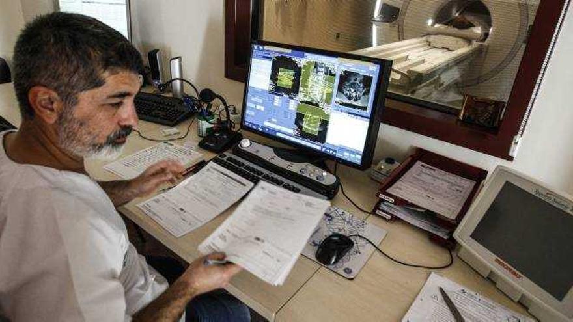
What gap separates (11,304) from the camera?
60cm

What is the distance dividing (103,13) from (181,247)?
5.05ft

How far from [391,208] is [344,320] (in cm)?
42

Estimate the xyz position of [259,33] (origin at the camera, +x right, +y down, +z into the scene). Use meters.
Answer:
(-0.13, -0.60, 1.58)

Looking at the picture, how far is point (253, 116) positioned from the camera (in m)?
1.27

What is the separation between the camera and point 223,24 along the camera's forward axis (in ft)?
5.16

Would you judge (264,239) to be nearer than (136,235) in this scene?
Yes

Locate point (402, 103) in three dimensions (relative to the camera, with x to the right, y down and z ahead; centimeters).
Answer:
(44, -22, 127)

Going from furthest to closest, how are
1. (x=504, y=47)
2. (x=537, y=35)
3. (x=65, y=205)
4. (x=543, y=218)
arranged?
(x=504, y=47), (x=537, y=35), (x=543, y=218), (x=65, y=205)

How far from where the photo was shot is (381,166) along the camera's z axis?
1193 millimetres

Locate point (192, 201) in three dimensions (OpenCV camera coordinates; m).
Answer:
(-0.28, 0.12, 1.00)

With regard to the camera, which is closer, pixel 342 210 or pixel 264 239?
pixel 264 239

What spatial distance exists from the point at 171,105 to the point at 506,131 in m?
1.41

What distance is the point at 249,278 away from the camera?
2.53 ft

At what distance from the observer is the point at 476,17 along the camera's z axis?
1.30 metres

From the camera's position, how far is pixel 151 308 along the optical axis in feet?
2.36

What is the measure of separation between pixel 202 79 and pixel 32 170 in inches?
49.3

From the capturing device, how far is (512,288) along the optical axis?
0.77 m

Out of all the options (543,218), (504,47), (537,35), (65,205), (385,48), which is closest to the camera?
(65,205)

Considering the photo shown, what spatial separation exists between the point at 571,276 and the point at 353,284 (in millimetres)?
445

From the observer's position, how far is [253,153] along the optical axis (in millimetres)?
1207

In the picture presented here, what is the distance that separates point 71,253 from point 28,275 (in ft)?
0.26

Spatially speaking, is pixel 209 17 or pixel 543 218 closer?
pixel 543 218
